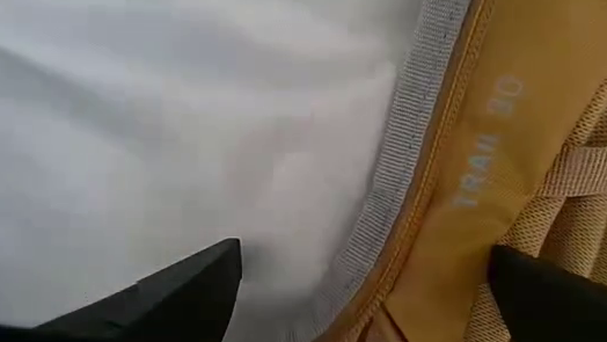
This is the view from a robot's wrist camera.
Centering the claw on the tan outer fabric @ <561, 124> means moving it 4.6cm right and 4.1cm up.
